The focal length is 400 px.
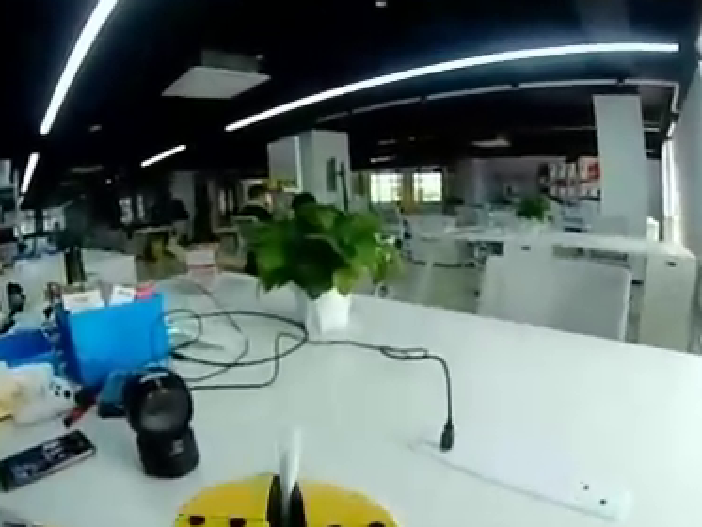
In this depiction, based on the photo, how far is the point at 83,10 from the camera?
2083 millimetres

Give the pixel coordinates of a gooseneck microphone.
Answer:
[446, 424]

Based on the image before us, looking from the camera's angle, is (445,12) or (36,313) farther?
(445,12)

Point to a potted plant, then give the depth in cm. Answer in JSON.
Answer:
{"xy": [320, 245], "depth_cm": 88.9}

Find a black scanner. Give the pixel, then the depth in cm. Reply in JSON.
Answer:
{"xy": [164, 424], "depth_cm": 41.2}

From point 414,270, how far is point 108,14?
3821mm

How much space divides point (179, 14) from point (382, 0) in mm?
1639

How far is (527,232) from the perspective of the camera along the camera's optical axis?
337.4 centimetres

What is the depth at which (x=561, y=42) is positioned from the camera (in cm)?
290.6

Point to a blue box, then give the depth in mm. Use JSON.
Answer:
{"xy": [115, 337], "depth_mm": 685}

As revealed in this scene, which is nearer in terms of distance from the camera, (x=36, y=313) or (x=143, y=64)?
(x=36, y=313)

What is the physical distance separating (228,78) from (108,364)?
3736 millimetres

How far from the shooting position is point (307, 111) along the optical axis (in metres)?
5.291

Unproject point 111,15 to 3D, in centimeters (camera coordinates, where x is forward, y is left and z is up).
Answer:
(216.5, 170.4, 191.3)

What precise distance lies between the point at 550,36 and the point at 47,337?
415.4cm

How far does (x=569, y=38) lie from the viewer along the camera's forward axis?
2.873 metres

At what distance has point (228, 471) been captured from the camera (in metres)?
0.437

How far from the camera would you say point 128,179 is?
5087 mm

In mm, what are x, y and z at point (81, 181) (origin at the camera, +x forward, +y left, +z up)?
(4789, 3879, 1273)

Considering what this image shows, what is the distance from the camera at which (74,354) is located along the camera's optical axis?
2.057 feet

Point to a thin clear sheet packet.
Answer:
(288, 463)

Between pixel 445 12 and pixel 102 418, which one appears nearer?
pixel 102 418
